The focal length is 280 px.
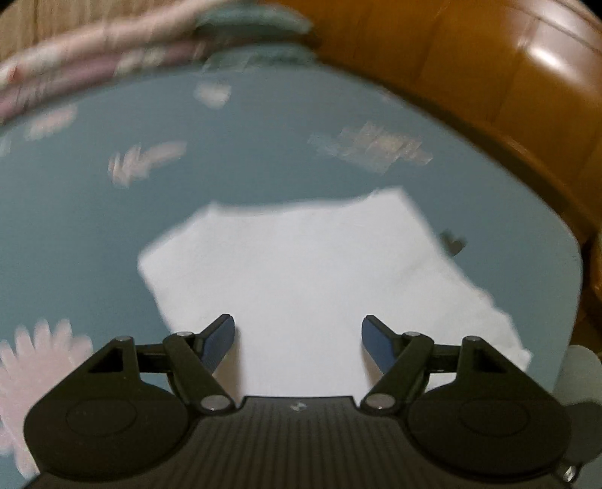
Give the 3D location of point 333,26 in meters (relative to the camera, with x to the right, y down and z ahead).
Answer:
(0.129, -0.835, 0.766)

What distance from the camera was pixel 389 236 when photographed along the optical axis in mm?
241

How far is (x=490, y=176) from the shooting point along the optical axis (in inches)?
18.00

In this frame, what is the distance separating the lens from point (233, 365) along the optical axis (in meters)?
0.156

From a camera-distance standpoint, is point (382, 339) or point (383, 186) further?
point (383, 186)

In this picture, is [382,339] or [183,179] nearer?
[382,339]

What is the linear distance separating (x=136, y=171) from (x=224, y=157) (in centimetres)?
11.4

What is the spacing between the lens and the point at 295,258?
220 millimetres

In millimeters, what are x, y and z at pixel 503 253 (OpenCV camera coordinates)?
(276, -2, 302)

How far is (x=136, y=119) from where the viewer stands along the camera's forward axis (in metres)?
0.385

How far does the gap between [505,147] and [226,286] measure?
67.5 cm

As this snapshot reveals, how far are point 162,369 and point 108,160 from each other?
13.51 inches

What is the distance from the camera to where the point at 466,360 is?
7.3cm

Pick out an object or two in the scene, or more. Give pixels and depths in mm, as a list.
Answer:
- white garment (301, 263): 218 mm

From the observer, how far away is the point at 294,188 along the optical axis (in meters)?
0.309

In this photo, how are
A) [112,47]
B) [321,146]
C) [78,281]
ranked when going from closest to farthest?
[78,281], [321,146], [112,47]

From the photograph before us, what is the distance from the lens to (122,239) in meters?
0.224

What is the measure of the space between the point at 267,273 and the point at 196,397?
0.148 metres
